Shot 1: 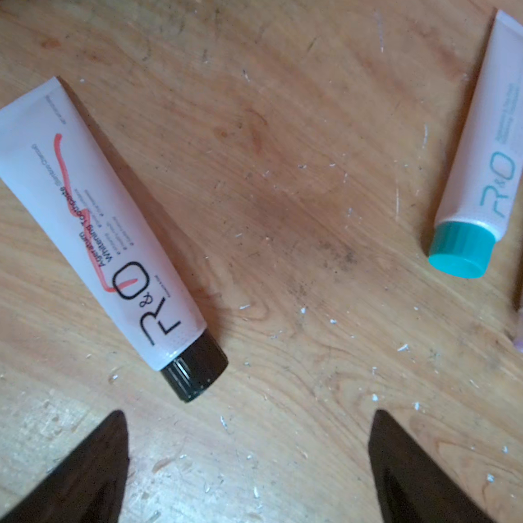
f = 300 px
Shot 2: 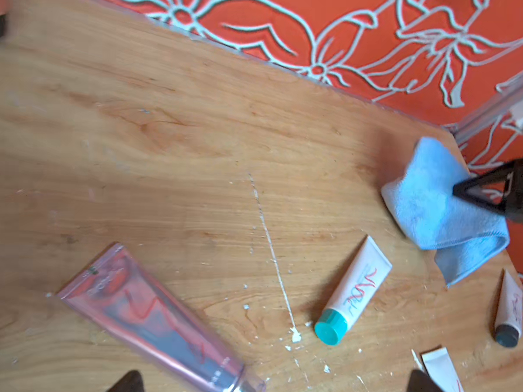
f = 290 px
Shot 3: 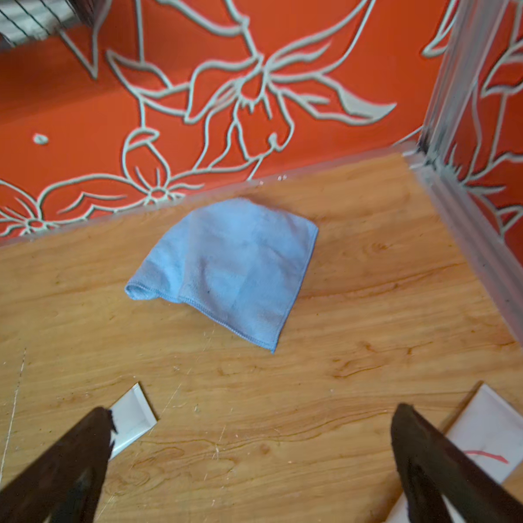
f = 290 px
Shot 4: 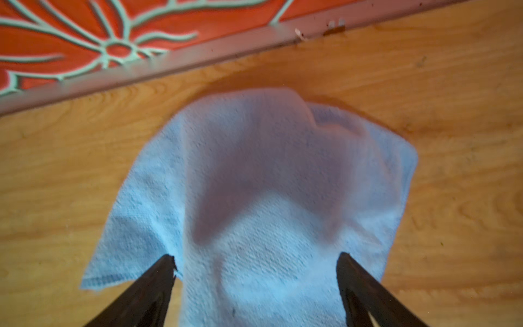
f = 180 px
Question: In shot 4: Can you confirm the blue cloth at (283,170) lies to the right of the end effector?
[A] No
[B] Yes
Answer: B

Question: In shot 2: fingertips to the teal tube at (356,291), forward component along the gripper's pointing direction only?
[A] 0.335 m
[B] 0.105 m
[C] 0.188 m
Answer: C

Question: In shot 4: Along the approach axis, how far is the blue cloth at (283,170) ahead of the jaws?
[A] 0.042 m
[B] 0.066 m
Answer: A

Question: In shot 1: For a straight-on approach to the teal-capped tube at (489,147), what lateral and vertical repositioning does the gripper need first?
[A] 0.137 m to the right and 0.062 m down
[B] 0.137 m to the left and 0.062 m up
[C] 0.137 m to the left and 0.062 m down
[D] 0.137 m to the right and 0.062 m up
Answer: D

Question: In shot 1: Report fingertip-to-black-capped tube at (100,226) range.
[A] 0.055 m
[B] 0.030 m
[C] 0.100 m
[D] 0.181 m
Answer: C

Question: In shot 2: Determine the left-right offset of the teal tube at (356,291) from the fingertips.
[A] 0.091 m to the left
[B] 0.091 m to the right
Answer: B

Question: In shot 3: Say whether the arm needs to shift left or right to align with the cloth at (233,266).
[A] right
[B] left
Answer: B

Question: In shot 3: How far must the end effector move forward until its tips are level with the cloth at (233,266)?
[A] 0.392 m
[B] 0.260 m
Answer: B

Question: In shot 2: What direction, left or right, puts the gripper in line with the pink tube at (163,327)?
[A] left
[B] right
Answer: A

